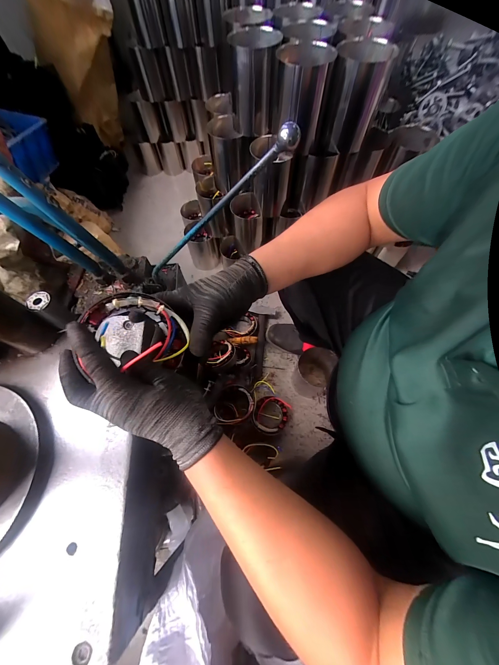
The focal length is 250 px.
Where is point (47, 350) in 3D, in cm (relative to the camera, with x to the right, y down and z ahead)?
(-35.9, 3.3, 44.0)

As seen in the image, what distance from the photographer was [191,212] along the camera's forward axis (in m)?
1.064

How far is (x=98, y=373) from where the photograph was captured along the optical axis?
236 mm

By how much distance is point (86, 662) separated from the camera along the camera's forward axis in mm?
278

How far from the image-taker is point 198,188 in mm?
872

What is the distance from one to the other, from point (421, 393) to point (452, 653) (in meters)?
0.185

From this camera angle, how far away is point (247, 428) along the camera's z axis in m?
0.761

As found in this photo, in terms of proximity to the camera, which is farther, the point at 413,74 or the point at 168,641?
the point at 413,74

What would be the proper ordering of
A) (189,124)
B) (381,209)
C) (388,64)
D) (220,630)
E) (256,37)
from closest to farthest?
(381,209)
(220,630)
(388,64)
(256,37)
(189,124)

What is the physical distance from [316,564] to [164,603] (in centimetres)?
31.5

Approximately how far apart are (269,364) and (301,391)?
0.144 m

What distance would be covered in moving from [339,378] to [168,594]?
0.433 meters

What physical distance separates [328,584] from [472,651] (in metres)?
0.096

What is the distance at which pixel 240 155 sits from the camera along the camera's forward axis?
0.736 meters

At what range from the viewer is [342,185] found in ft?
2.315

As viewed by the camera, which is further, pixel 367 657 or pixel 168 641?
pixel 168 641

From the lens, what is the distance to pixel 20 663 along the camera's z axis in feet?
0.913

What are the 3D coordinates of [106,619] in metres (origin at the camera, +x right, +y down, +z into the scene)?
(-0.168, 0.338, 0.291)

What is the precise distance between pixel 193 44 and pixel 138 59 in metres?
0.217

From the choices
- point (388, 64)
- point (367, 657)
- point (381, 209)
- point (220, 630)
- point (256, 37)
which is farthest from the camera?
point (256, 37)

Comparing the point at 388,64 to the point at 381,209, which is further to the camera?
the point at 388,64

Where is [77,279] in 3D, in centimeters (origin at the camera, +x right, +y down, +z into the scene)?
(-43.0, -13.3, 61.9)

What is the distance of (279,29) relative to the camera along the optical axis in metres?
0.538
